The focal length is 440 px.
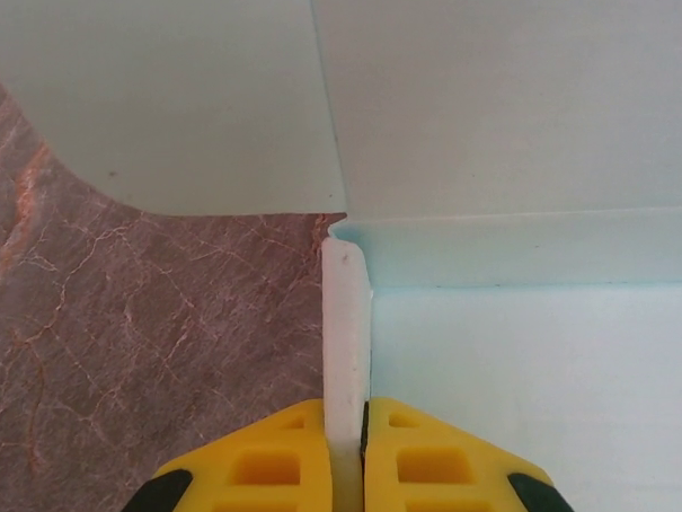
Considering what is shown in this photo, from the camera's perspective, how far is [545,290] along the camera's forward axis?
4.25 inches

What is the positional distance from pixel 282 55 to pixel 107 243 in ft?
0.353

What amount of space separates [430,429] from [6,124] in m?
0.185

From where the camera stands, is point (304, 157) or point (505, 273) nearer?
point (304, 157)

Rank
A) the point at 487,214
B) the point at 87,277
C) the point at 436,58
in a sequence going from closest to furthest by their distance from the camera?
the point at 436,58 < the point at 487,214 < the point at 87,277

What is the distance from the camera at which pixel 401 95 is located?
0.217 ft

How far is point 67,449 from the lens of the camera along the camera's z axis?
0.124 meters

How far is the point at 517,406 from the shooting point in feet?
0.333

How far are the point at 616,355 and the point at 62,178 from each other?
0.175 metres

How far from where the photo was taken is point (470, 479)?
0.201 ft

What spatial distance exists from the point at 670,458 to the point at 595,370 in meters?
0.022

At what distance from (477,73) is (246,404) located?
0.097 m

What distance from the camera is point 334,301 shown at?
8.0cm

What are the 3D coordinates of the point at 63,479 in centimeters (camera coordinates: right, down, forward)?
(-7.7, 6.2, 12.2)

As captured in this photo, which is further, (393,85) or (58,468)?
(58,468)

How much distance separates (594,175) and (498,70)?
2.6 centimetres

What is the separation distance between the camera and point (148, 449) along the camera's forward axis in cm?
12.0

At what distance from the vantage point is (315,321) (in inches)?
4.81

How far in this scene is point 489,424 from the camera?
102 millimetres

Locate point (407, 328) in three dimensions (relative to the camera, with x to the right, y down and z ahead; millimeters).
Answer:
(17, 18, 111)

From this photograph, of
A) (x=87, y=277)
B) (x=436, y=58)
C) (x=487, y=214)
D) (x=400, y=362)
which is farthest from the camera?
(x=87, y=277)

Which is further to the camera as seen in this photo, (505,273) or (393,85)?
(505,273)

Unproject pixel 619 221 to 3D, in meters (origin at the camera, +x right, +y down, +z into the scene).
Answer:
(0.052, -0.006, 0.082)
